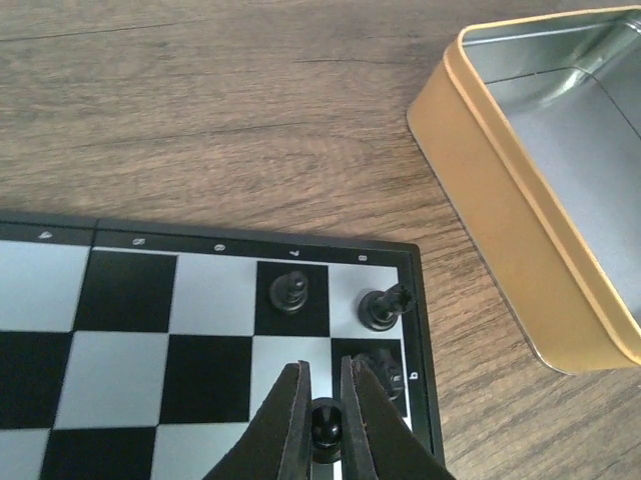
Query: For this photo, is the black pawn at <326, 421> or pixel <527, 332> closer to the camera?
Result: black pawn at <326, 421>
Query: Range to pixel <535, 372> in cm? Digits only.
Result: 19.8
Query: Need depth of pixel <601, 430> from the camera. Use cm. Digits only.
Result: 19.6
Query: In this picture, how far from the camera is pixel <29, 342> in cm? Digits only.
Result: 13.4
